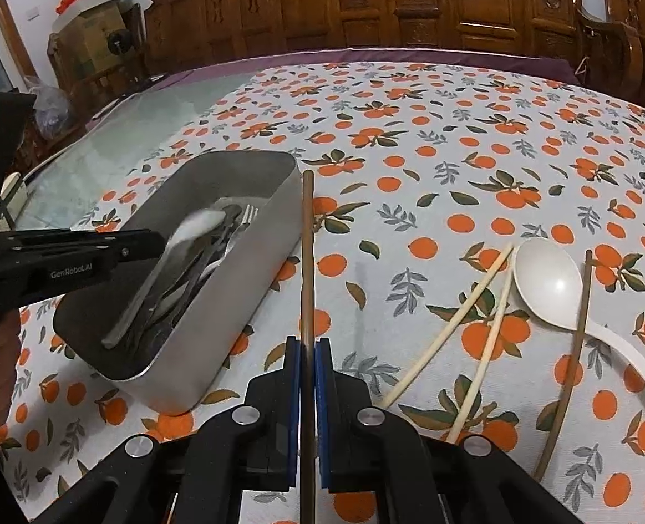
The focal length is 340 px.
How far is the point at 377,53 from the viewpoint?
0.979 m

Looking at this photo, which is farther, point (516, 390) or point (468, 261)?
point (468, 261)

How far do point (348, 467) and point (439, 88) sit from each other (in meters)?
0.506

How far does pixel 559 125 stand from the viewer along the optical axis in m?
0.330

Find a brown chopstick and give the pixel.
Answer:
(308, 246)

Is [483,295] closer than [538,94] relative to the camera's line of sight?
Yes

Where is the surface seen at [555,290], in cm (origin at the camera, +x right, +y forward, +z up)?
(14.8, 18.0, -1.7)

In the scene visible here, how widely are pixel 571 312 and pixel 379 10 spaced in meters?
1.254

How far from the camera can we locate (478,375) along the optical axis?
0.549 ft

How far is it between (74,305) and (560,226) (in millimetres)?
386

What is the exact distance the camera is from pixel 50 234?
17.7 cm

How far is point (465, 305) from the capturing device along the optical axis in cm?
19.7

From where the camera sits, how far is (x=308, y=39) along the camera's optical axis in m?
1.169

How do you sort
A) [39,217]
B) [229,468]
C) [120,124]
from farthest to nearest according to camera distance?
1. [120,124]
2. [39,217]
3. [229,468]

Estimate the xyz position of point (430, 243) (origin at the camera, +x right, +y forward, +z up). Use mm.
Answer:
(79, 242, 14)

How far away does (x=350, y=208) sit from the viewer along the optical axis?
11.24 inches

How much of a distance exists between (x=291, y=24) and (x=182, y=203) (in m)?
1.265

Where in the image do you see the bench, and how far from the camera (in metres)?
[476,141], 0.326 metres

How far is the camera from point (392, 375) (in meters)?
0.182
